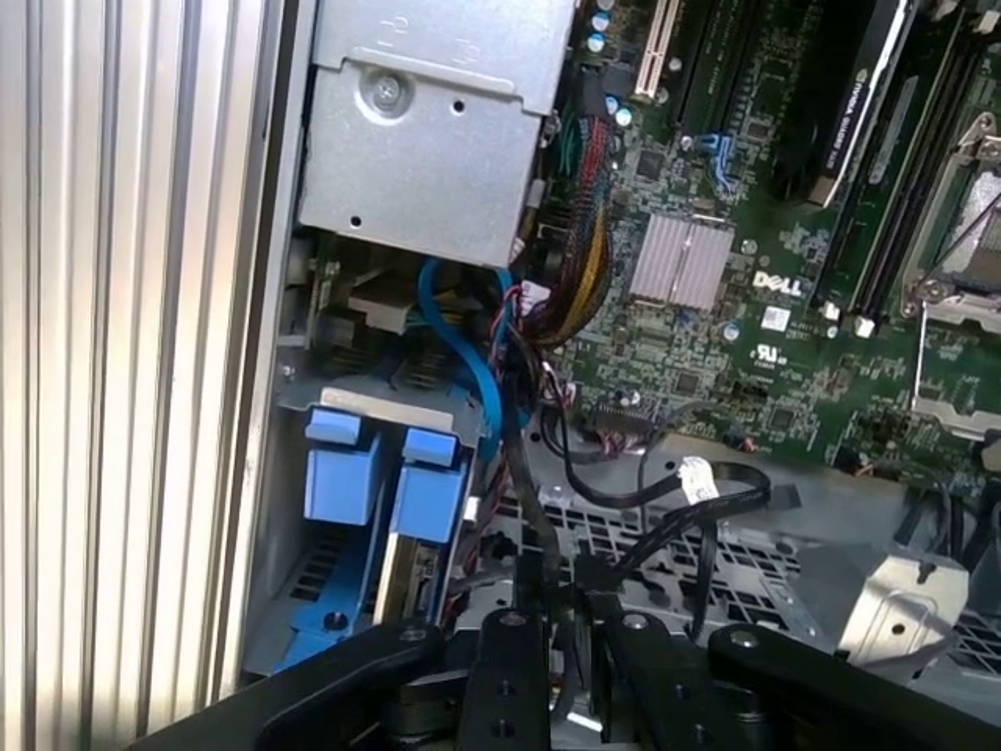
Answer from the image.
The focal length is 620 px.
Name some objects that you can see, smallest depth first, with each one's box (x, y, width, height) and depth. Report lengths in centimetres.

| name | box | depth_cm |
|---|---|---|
| black graphics card | [771, 0, 147, 208] | 23.4 |
| black cable | [502, 377, 59, 208] | 24.5 |
| multicolored wire bundle | [524, 116, 91, 231] | 24.5 |
| blue cable | [418, 258, 95, 204] | 24.6 |
| black memory slot | [668, 0, 51, 124] | 28.5 |
| black cable | [688, 523, 30, 120] | 28.9 |
| black memory slot | [854, 34, 130, 287] | 29.1 |
| black memory slot | [709, 0, 56, 133] | 29.2 |
| ribbed metal panel | [630, 214, 104, 96] | 31.0 |
| ribbed metal panel | [0, 0, 277, 749] | 32.4 |
| green motherboard | [557, 0, 444, 494] | 33.0 |
| black cable | [948, 496, 17, 66] | 36.0 |
| black cable | [551, 374, 129, 136] | 36.9 |

